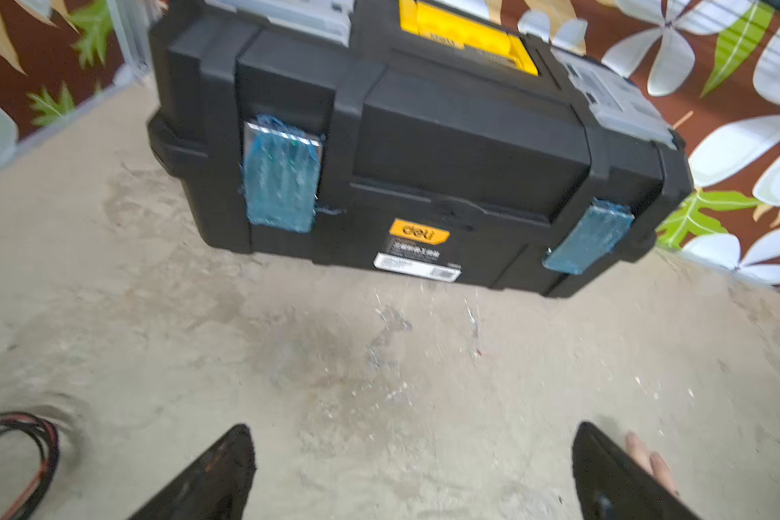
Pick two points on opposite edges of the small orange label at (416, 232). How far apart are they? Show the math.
True size ≈ 5.0 cm
Endpoints: (391, 226), (446, 239)
Apparent size = √((446 − 391)² + (239 − 226)²) = 57 px
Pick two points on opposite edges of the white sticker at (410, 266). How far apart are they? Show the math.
True size ≈ 8.6 cm
Endpoints: (374, 259), (457, 277)
Apparent size = √((457 − 374)² + (277 − 259)²) = 85 px
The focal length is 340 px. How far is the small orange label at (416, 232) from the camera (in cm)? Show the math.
Depth = focal length × true size / apparent size = 340 × 5.0 / 57 = 29.8 cm
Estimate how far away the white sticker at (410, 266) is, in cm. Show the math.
Depth = focal length × true size / apparent size = 340 × 8.6 / 85 = 34.4 cm
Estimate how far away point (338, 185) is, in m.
0.23
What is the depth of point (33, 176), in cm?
29.0
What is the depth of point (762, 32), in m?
0.37
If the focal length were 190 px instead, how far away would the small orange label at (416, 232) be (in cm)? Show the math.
Depth = focal length × true size / apparent size = 190 × 5.0 / 57 = 16.7 cm
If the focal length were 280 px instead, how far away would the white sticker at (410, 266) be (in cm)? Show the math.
Depth = focal length × true size / apparent size = 280 × 8.6 / 85 = 28.3 cm
